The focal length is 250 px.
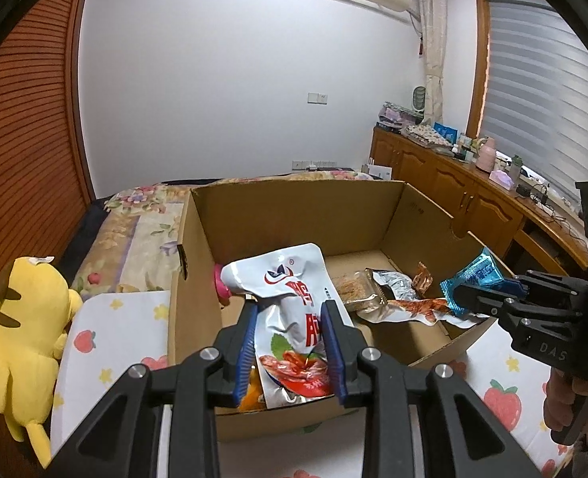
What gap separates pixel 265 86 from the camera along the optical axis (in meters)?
1.594

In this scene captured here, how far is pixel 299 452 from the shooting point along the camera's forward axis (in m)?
0.149

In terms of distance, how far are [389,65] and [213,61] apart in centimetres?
149.4

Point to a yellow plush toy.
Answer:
[22, 319]

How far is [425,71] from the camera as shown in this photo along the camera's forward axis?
147.4 cm

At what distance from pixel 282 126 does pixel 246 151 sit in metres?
0.355

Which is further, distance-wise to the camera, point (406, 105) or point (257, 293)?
point (406, 105)

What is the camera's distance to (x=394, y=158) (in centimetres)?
184.7

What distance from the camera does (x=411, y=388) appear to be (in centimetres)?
6.2

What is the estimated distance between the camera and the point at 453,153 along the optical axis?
137.1 cm

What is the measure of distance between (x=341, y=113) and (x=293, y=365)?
7.063 feet

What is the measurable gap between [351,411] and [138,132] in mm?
2054

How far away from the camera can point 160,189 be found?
3.502 feet

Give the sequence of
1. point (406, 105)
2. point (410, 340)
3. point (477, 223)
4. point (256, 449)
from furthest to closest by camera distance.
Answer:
point (406, 105)
point (477, 223)
point (410, 340)
point (256, 449)

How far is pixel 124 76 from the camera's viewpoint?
1.167 meters

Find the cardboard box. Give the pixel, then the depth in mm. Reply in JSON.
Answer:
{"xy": [294, 207], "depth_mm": 307}

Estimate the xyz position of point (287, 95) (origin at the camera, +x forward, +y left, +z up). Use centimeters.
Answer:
(168.2, 5.0, 112.1)

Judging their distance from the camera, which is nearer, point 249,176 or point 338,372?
point 338,372

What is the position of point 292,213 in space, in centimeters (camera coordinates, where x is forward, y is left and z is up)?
(31.1, 0.2, 3.2)
